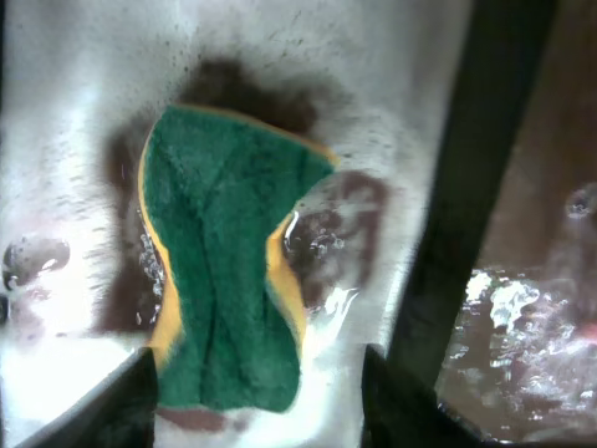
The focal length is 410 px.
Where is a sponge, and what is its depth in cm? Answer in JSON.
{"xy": [229, 169], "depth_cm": 13.5}
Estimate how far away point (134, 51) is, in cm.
15.1
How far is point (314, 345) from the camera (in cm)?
19.6
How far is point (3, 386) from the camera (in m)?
0.177
